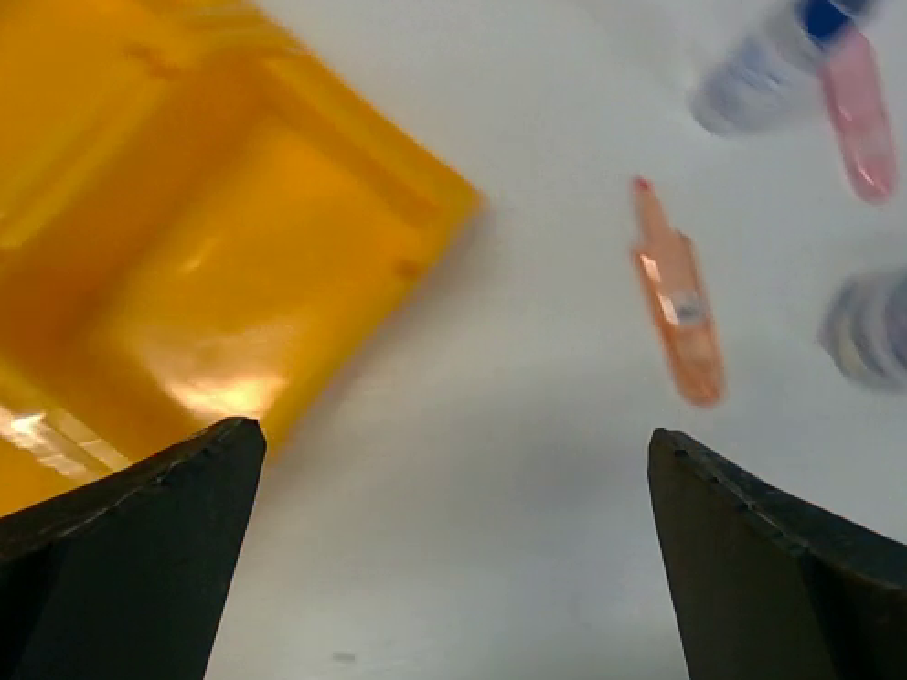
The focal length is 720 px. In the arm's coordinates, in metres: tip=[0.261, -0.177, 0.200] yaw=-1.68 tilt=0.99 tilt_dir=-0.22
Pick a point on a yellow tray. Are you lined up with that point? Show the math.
Yellow tray: at (160, 222)
Where the gripper would land if it went straight down: (401, 435)
Gap right in the image ≈ -0.110 m
Gap up in the image ≈ 0.093 m
Image right, in the arm's axes = (cos(yaw), sin(yaw)) = (cos(-1.68), sin(-1.68)) = (-0.109, -0.994)
Image up, in the arm's axes = (-sin(yaw), cos(yaw)) = (0.994, -0.109)
Move = gap right * image right + gap up * image up = -0.110 * (-0.109, -0.994) + 0.093 * (0.994, -0.109) = (0.104, 0.099) m
New position = tip + move = (0.261, -0.177) + (0.104, 0.099) = (0.365, -0.078) m
Distance to move = sqrt(0.104^2 + 0.099^2) = 0.144 m
Lined up (within 0.02 m)? 0.144 >= 0.02, so no
